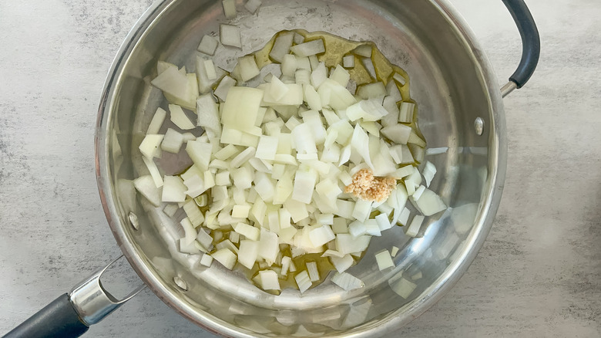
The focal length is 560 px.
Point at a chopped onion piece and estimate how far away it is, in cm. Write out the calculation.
Location: (304, 184)
Edges: (300, 201), (307, 167)
Size in the image = √((307 − 300)² + (201 − 167)²) = 35 px
Real size ≈ 2.3 cm
Depth = focal length × real size / size in the image = 560 × 2.3 / 35 = 36.8 cm
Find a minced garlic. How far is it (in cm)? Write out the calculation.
Location: (371, 186)
Edges: (348, 184), (395, 187)
Size in the image = √((395 − 348)² + (187 − 184)²) = 47 px
Real size ≈ 3.2 cm
Depth = focal length × real size / size in the image = 560 × 3.2 / 47 = 38.1 cm
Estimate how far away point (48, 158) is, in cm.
39.3
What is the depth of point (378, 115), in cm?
38.3
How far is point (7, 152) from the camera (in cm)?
39.3
